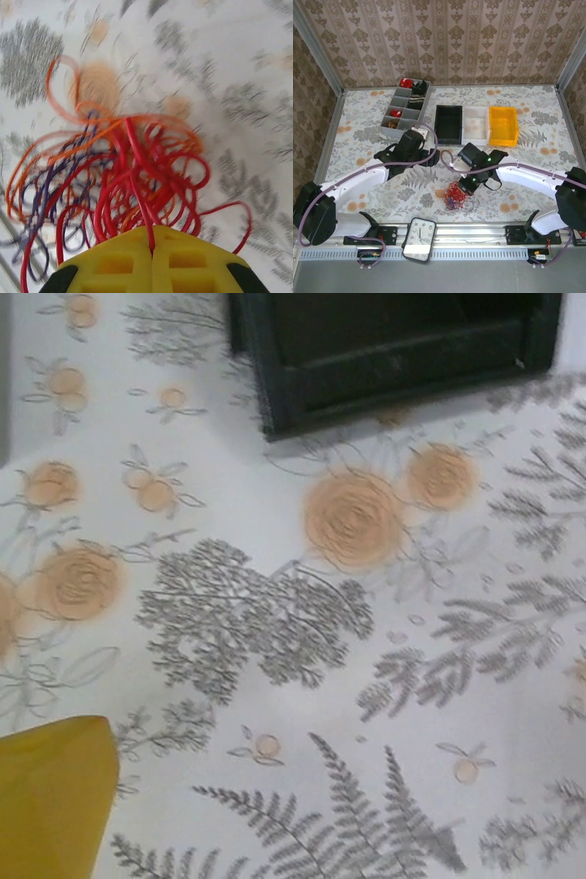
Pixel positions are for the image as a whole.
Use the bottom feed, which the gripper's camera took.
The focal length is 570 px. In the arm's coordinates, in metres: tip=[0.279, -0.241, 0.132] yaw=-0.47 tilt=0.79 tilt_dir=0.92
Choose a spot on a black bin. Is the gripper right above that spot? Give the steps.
Black bin: pixel (386, 300)
Going straight down, the gripper lands at: (299, 728)
Gap right in the picture ≈ 0.035 m
Gap up in the picture ≈ 0.183 m
Picture right, in the arm's axes = (cos(yaw), sin(yaw)) = (cos(-0.47), sin(-0.47)) = (0.892, -0.453)
Picture up, in the arm's axes = (-sin(yaw), cos(yaw)) = (0.453, 0.892)
Move = gap right × picture right + gap up × picture up = 0.035 × (0.892, -0.453) + 0.183 × (0.453, 0.892) = (0.114, 0.147) m
New position = tip + move = (0.279, -0.241) + (0.114, 0.147) = (0.393, -0.094) m
Distance to move = √(0.114² + 0.147²) = 0.186 m
Lined up (within 0.02 m)? 0.186 ≥ 0.02, so no
